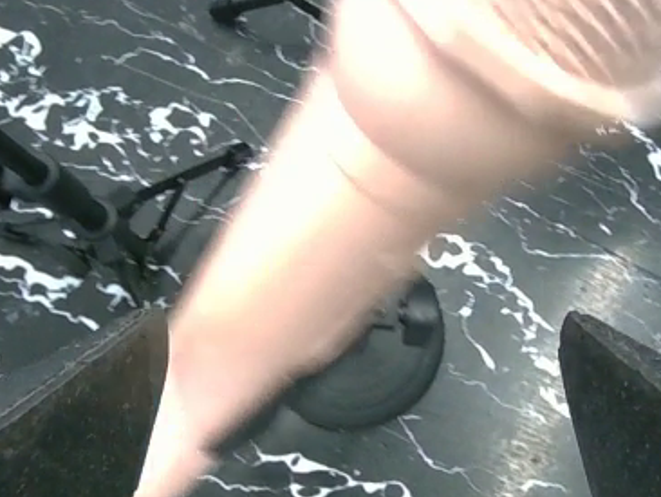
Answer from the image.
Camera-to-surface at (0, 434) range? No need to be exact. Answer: The depth is 9 centimeters.
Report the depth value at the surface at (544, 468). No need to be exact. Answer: Around 42 centimeters.
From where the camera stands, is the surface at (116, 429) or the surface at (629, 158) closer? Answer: That's the surface at (116, 429).
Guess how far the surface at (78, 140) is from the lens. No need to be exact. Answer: Somewhere near 48 centimeters.
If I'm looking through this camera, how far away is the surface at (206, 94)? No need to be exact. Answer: Estimated at 48 centimeters.
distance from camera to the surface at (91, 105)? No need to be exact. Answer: Close to 48 centimeters.
